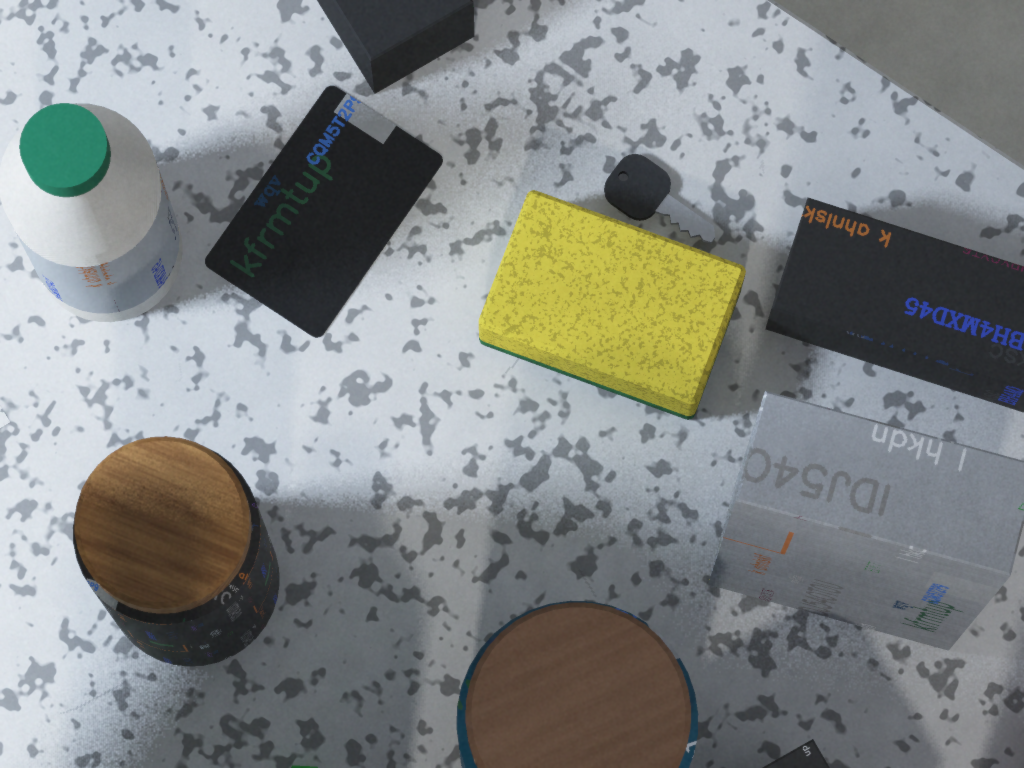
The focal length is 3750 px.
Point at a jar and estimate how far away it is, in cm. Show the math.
Position in the image: (176, 550)
Opposite edges: (101, 601), (254, 499)
Apparent size = sqrt((254 - 101)**2 + (601 - 499)**2) = 184 px
Real size ~ 6.3 cm
Distance = focal length * real size / apparent size = 3750 * 6.3 / 184 = 128.4 cm
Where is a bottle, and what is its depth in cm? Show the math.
Position in the image: (91, 211)
Opposite edges: (23, 245), (161, 176)
Apparent size = sqrt((161 - 23)**2 + (245 - 176)**2) = 154 px
Real size ~ 5.5 cm
Distance = focal length * real size / apparent size = 3750 * 5.5 / 154 = 133.9 cm
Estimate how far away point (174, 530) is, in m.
1.266
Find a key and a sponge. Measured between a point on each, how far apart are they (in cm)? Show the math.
Key: pixel (651, 196), depth ~ 142.5 cm
Sponge: pixel (610, 304), depth ~ 138.7 cm
Difference in the image plane ~ 4.5 cm
Depth difference = 142.5 - 138.7 = 3.8 cm
Total distance = sqrt(difference in the image plane**2 + depth difference**2) = sqrt(4.5**2 + 3.8**2) = 5.9 cm
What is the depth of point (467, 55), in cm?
144.0
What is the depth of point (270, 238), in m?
1.424
